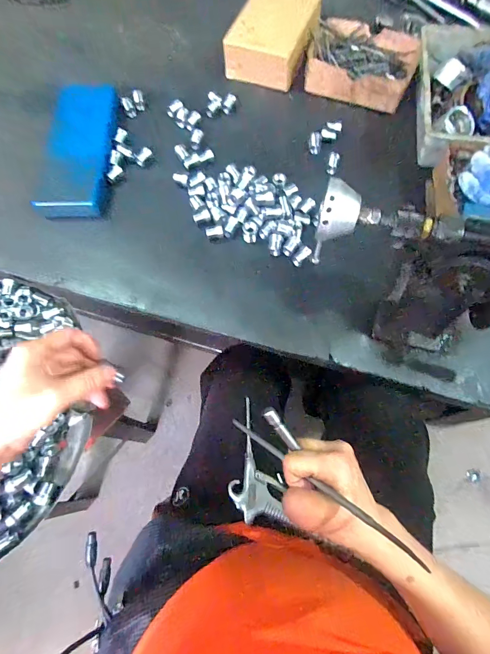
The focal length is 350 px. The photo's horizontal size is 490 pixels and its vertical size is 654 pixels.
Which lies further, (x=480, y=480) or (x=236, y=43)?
(x=480, y=480)

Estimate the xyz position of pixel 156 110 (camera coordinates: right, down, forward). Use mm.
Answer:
(-151, -368, 588)

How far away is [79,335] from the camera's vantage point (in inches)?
12.78

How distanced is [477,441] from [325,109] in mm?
980

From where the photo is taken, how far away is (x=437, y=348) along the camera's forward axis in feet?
1.395

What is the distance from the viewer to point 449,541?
987 millimetres

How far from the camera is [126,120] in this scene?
57.4 cm

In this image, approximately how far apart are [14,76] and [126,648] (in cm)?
93.8

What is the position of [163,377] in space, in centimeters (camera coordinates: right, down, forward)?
(-23.9, 14.9, 101.3)

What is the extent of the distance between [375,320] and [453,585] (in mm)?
276

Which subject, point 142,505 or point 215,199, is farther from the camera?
point 142,505

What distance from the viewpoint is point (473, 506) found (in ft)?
3.231

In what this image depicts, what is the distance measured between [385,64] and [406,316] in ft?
1.488

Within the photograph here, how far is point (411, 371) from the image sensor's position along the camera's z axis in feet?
1.432

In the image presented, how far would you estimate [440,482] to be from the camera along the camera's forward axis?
1.009 metres

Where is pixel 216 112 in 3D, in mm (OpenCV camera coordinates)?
(-48, -362, 582)

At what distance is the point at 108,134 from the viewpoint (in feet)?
1.770

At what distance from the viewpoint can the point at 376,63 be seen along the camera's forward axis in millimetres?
585

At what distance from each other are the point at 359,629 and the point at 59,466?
0.360m

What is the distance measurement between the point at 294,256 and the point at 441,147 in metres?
0.269

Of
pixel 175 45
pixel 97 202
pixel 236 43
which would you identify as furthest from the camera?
pixel 175 45

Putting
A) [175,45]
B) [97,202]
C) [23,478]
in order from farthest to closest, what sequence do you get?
[175,45] > [97,202] > [23,478]

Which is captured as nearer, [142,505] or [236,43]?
[236,43]
